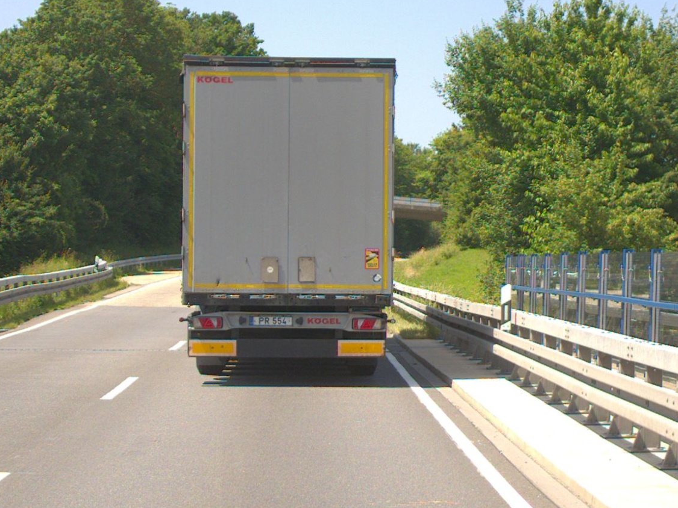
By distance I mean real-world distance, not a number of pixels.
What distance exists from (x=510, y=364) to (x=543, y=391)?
16.2ft

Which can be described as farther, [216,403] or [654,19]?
[654,19]

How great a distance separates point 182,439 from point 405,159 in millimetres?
7450

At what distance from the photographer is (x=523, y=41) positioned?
190 feet

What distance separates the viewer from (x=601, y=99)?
54726 mm

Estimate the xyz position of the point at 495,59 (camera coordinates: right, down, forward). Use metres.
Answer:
(4.36, -5.39, 57.84)

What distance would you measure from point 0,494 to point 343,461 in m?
3.32

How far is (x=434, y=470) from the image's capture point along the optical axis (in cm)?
1510

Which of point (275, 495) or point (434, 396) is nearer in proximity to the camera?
point (275, 495)

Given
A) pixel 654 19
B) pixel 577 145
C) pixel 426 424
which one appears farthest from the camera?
pixel 654 19

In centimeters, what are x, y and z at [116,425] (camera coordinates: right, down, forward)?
(-204, 157, 1891)

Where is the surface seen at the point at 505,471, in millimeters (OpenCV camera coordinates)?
(1218, 1585, 15108)

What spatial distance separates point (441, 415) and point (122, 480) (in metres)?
6.68

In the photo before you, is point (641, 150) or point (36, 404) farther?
point (641, 150)

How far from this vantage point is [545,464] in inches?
615

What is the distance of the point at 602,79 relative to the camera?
178ft

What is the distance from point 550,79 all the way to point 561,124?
333cm

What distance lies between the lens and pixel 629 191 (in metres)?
52.8

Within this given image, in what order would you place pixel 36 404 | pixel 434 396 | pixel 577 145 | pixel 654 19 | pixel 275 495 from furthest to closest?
pixel 654 19 → pixel 577 145 → pixel 434 396 → pixel 36 404 → pixel 275 495

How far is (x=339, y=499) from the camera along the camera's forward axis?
13.2m

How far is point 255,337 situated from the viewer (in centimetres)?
2452

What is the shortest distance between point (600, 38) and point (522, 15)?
3125 millimetres

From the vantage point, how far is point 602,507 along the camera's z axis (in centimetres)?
1287
